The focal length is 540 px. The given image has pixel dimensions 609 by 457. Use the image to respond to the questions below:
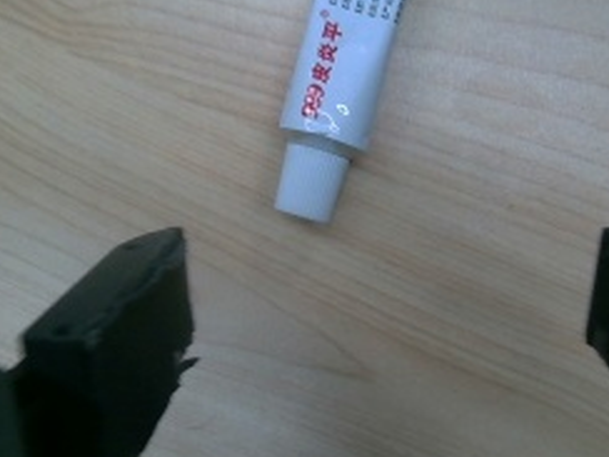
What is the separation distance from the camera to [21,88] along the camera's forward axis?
0.147m

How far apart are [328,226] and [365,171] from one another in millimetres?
17

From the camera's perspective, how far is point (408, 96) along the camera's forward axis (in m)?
0.136

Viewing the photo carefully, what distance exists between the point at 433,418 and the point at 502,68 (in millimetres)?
93

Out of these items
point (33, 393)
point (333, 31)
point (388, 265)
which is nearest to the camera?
point (33, 393)

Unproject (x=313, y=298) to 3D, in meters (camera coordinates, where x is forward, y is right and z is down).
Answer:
(0.143, 0.003, 0.018)

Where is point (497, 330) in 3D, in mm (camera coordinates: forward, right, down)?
(139, 51, 27)

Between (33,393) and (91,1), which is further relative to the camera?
(91,1)

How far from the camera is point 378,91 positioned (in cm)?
12.2

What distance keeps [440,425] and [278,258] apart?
0.062 meters

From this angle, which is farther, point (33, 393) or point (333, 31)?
point (333, 31)

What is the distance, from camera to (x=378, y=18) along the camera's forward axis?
11.9cm

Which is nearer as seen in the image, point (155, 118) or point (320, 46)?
point (320, 46)

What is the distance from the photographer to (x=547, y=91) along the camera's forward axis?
0.133 meters

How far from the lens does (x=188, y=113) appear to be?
14.3cm

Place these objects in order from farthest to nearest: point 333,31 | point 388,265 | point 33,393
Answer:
1. point 388,265
2. point 333,31
3. point 33,393

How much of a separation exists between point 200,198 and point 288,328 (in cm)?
4.1

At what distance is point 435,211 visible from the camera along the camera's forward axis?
13.8cm

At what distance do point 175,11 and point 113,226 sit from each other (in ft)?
0.190

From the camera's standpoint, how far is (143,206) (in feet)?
0.480

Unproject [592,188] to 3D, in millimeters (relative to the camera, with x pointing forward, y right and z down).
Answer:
(133, 74, -10)

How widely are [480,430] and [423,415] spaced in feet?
0.052

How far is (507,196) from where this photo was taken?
136 mm
